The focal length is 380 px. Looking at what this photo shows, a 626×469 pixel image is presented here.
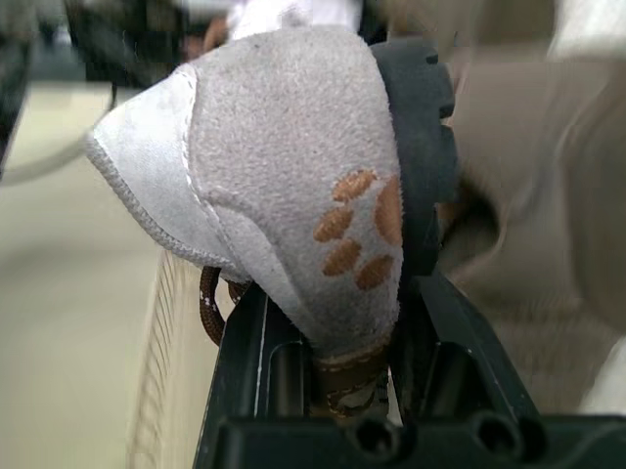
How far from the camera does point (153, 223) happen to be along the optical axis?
2.62 inches

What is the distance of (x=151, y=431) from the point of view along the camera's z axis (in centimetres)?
26.3

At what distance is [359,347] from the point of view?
65 mm

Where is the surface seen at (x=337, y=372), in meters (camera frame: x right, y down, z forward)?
(0.004, 0.024, 0.068)

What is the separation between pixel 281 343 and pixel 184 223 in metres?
0.03

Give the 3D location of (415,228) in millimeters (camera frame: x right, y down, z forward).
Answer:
(16, -1, 63)

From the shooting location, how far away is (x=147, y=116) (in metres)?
0.06

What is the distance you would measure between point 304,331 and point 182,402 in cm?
26.2

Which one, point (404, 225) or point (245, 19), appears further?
point (245, 19)

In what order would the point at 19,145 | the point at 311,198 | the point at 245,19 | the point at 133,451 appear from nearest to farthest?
the point at 311,198 < the point at 133,451 < the point at 19,145 < the point at 245,19

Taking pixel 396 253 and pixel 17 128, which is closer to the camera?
pixel 396 253

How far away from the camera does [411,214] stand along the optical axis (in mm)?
62

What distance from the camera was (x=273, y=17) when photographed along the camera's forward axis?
2.922 feet

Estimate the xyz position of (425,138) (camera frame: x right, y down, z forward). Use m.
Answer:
(0.018, -0.016, 0.062)

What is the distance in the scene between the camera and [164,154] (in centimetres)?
5.9

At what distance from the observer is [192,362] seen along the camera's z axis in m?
0.30

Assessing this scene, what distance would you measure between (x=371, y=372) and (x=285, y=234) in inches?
1.36

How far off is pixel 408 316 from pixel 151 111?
5.6 cm

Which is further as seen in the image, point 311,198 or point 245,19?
point 245,19

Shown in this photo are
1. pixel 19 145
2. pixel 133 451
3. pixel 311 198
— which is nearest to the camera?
pixel 311 198

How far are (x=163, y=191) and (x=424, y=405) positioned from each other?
5.6 centimetres

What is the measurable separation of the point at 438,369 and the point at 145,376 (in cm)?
28.7

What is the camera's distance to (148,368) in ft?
0.97
